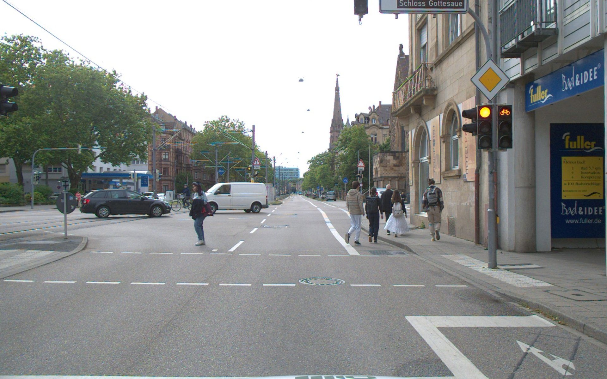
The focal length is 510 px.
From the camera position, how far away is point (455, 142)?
54.9 ft

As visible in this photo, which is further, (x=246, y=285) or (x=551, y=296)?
(x=246, y=285)

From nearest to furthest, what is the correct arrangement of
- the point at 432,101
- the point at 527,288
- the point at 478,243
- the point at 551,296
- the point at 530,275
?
the point at 551,296, the point at 527,288, the point at 530,275, the point at 478,243, the point at 432,101

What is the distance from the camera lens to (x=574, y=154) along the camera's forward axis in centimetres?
1236

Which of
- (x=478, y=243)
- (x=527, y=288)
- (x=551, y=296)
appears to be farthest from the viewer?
(x=478, y=243)

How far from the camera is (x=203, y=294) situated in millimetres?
7265

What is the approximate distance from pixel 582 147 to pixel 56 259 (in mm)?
12186

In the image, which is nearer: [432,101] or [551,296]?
[551,296]

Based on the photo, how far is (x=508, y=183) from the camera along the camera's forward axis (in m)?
12.4

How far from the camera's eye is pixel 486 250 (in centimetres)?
1255

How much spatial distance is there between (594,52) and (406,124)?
11931 millimetres

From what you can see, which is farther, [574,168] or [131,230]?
[131,230]

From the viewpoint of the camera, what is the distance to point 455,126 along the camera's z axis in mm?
16648

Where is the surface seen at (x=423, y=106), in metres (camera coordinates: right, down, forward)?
(4.42, -2.94, 19.64)

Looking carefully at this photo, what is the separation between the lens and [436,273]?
928cm

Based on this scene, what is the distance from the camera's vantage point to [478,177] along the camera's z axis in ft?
44.3

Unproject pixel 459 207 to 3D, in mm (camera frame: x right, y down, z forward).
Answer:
(4546, 591, 15373)

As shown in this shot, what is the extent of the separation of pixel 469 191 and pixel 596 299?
8.03 metres

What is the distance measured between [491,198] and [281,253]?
215 inches

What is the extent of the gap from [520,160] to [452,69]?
4.78 metres

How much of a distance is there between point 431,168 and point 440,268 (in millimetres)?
9137

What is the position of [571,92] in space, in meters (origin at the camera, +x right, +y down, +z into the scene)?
(5.22, -1.78, 10.13)

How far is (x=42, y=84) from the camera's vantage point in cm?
6763
